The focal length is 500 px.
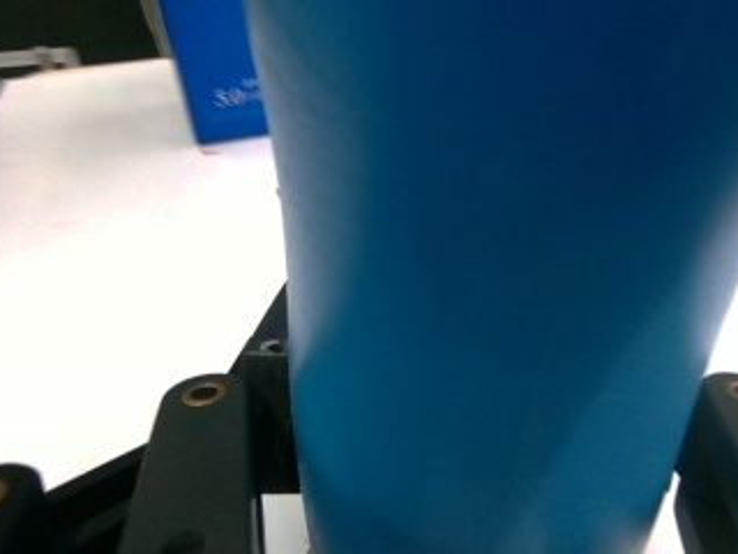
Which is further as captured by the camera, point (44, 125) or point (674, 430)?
point (44, 125)

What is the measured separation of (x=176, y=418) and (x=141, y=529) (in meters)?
0.019

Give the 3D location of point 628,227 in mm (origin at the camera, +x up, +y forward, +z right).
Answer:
(4, 43, 23)

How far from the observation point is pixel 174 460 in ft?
0.204

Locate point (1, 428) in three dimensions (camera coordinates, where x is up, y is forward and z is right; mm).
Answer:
(-51, 176, -125)

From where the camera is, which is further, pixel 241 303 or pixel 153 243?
pixel 153 243

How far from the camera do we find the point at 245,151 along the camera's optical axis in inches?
13.27

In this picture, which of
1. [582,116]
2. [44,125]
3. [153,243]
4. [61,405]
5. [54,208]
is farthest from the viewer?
[44,125]

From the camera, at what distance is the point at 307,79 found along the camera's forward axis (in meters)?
0.045

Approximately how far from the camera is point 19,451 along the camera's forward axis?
0.552ft

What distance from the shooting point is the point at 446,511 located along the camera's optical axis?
0.206ft

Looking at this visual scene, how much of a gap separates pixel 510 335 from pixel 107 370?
0.186 m

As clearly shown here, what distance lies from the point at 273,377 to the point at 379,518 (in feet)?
0.095

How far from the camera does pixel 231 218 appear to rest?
0.901ft

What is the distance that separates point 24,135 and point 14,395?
0.841 feet

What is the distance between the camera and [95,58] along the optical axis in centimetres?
164.3

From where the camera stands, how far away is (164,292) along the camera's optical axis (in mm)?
229

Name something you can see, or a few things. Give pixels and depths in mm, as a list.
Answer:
- blue box [213, 70]: 317 mm
- bottle [510, 252]: 45 mm
